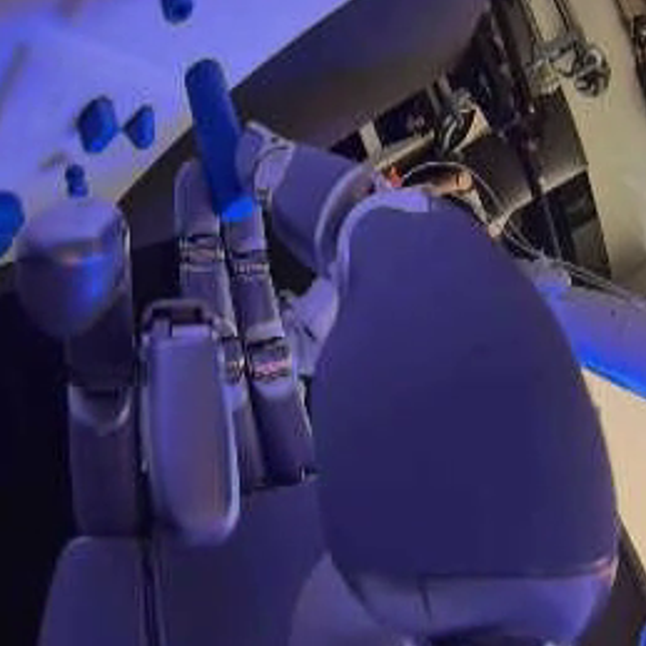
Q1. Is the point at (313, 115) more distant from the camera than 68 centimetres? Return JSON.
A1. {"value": false}

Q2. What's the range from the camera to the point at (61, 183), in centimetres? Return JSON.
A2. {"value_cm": 19.5}

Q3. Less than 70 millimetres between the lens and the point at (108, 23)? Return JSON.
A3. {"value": false}

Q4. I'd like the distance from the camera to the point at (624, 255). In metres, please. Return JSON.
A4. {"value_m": 2.082}

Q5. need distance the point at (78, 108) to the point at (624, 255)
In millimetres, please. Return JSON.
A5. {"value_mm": 3282}

